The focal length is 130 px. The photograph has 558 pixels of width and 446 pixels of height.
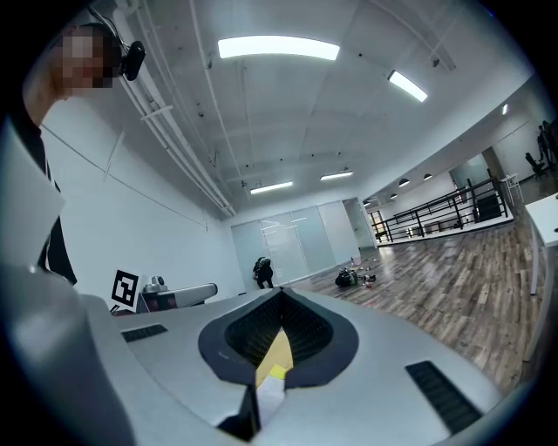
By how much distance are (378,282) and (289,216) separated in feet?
10.99

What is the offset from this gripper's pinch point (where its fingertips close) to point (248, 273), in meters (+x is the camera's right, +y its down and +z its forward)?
(-1.079, 1.530, 4.003)

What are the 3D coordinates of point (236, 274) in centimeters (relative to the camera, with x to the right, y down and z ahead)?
(-139.9, 154.8, 389.4)

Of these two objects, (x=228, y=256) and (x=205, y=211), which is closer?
(x=205, y=211)

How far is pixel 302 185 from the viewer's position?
492.3cm

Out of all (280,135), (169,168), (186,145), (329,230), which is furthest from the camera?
(329,230)

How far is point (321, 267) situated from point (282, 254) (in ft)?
4.64

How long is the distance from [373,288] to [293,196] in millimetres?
3824

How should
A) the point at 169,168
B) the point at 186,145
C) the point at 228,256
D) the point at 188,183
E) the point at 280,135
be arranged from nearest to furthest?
the point at 186,145
the point at 169,168
the point at 188,183
the point at 280,135
the point at 228,256

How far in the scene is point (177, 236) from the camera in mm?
1785

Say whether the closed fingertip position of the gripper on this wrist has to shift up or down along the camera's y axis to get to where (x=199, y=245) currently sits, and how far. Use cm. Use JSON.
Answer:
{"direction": "down", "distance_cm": 34.7}

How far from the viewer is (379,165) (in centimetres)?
378.8

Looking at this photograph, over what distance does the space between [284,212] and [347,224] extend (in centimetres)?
247.2

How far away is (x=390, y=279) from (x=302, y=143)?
3.83m

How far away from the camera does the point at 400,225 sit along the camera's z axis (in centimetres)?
413.5

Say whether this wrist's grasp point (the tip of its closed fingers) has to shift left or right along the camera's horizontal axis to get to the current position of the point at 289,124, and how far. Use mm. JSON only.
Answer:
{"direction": "right", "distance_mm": 183}

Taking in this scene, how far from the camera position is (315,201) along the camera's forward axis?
4863 mm

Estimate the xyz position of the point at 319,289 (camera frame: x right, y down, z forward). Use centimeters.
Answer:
(87.2, 146.6, 279.2)

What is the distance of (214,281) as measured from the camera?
8.593 feet

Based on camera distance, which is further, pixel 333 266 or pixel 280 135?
pixel 333 266

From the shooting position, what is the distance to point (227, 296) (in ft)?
9.86

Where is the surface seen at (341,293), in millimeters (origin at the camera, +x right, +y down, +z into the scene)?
(1119, 1279, 2188)

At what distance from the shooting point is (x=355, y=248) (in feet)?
15.15

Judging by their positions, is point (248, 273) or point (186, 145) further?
point (248, 273)

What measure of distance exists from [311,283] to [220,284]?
2373mm

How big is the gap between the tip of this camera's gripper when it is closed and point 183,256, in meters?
2.36

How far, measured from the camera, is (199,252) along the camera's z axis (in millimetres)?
2349
